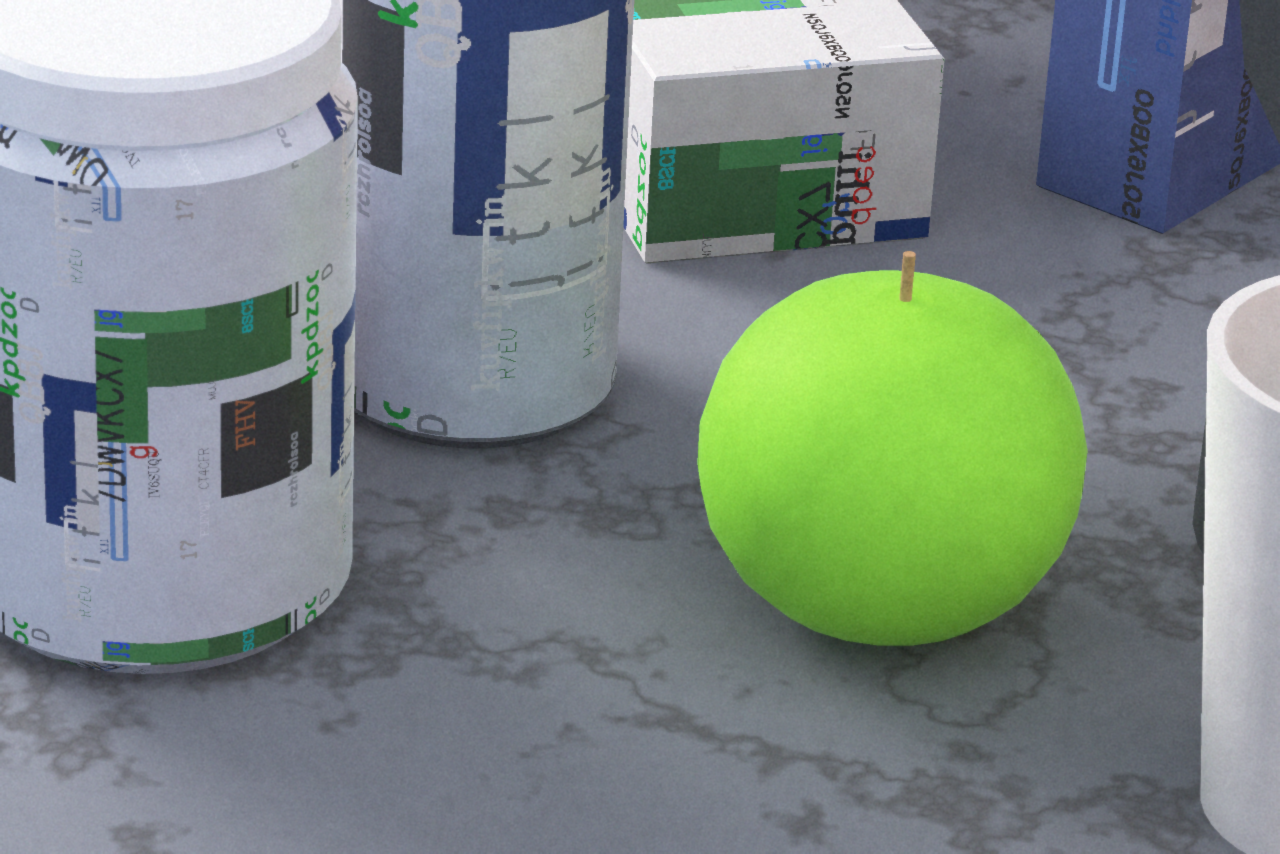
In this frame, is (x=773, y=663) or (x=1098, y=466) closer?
(x=773, y=663)

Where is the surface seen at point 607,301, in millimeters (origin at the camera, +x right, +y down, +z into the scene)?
(-7, -28, 895)

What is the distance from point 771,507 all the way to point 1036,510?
5.3 cm

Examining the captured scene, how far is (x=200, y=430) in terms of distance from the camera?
30.71 inches

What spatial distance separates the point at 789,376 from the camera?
0.800 m

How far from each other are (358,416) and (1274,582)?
248 mm

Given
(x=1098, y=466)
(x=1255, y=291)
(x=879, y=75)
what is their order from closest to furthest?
(x=1255, y=291)
(x=1098, y=466)
(x=879, y=75)

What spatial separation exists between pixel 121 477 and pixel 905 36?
0.277 m

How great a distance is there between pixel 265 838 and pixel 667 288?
0.795ft

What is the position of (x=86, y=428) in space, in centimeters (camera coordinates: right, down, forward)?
(-10.6, 0.0, 77.8)

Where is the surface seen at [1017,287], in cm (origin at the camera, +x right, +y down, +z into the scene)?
(9.1, -3.4, 97.5)

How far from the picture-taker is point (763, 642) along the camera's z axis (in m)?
0.833

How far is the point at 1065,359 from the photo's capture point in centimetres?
94.5

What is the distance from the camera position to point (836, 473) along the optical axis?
79.1 cm

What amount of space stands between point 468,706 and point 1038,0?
0.391m

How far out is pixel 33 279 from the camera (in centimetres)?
76.5

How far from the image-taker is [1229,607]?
0.752 m

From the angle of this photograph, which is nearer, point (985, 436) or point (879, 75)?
point (985, 436)

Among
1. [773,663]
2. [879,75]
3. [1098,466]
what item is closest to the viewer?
[773,663]

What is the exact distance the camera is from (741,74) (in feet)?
3.141

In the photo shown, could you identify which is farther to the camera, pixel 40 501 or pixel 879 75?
pixel 879 75

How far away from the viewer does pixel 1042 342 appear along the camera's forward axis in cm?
81.9

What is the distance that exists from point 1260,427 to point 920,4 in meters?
0.414
